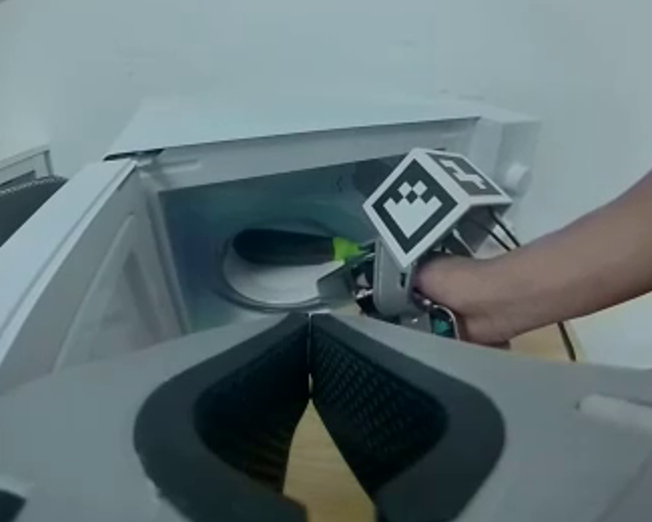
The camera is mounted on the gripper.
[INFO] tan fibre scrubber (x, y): no tan fibre scrubber visible
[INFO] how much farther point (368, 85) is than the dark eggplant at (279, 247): 0.150 m
